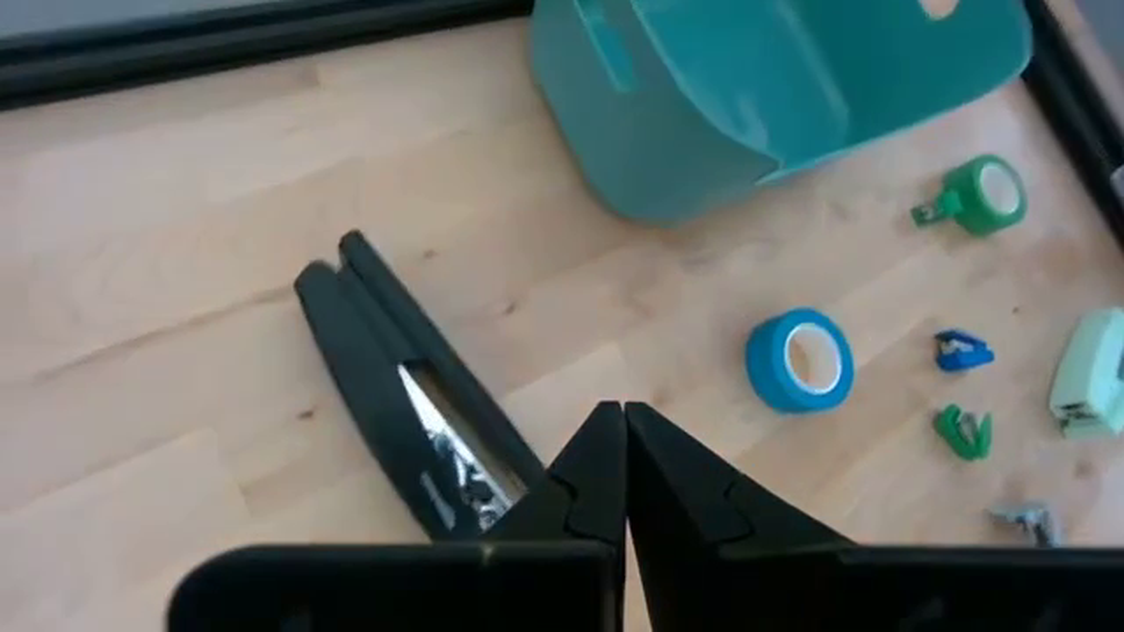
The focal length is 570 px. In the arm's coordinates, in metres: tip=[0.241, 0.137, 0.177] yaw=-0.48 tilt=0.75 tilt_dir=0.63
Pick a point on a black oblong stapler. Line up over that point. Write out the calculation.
Black oblong stapler: pixel (462, 466)
Where the gripper would land: (454, 465)
Error right in the image ≈ 0.004 m
Error up in the image ≈ 0.000 m
Image right, in the arm's axes = (cos(yaw), sin(yaw)) = (cos(-0.48), sin(-0.48)) = (0.887, -0.462)
Image up, in the arm's axes = (-sin(yaw), cos(yaw)) = (0.462, 0.887)
Move = error right * image right + error up * image up = 0.004 * (0.887, -0.462) + 0.000 * (0.462, 0.887) = (0.004, -0.002) m
Goal = tip + move = (0.241, 0.137) + (0.004, -0.002) = (0.245, 0.135) m
Length of the move = sqrt(0.004^2 + (-0.002)^2) = 0.004 m
Lined up before moving (within 0.02 m)? 0.004 < 0.02, so yes
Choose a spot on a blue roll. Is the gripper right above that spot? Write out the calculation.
Blue roll: pixel (798, 350)
Where the gripper would land: (454, 465)
Error right in the image ≈ 0.211 m
Error up in the image ≈ 0.075 m
Image right, in the arm's axes = (cos(yaw), sin(yaw)) = (cos(-0.48), sin(-0.48)) = (0.887, -0.462)
Image up, in the arm's axes = (-sin(yaw), cos(yaw)) = (0.462, 0.887)
Move = error right * image right + error up * image up = 0.211 * (0.887, -0.462) + 0.075 * (0.462, 0.887) = (0.222, -0.031) m
Goal = tip + move = (0.241, 0.137) + (0.222, -0.031) = (0.463, 0.106) m
Length of the move = sqrt(0.222^2 + (-0.031)^2) = 0.224 m
Lined up (within 0.02 m)? 0.224 >= 0.02, so no
